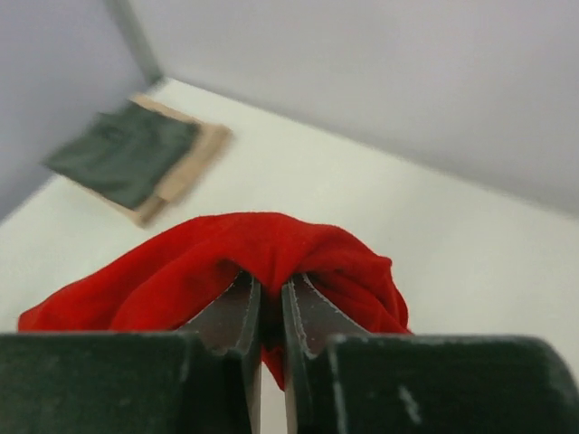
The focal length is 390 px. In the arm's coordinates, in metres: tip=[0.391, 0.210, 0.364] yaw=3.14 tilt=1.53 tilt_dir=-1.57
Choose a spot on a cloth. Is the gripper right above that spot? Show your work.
Cloth: pixel (192, 267)
Going straight down, the gripper lands at: (273, 263)
Error right in the picture ~ -0.024 m
Error up in the picture ~ -0.011 m
Picture right, in the arm's axes = (cos(yaw), sin(yaw)) = (cos(3.14), sin(3.14)) = (-1.000, 0.002)
Picture up, in the arm's axes = (-sin(yaw), cos(yaw)) = (-0.002, -1.000)
Move = error right * picture right + error up * picture up = -0.024 * (-1.000, 0.002) + (-0.011) * (-0.002, -1.000) = (0.024, 0.011) m
Target = tip + move = (0.391, 0.210) + (0.024, 0.011) = (0.415, 0.221) m
Length of the move = sqrt(0.024**2 + 0.011**2) = 0.026 m
Lined up (within 0.02 m)? 0.026 >= 0.02, so no
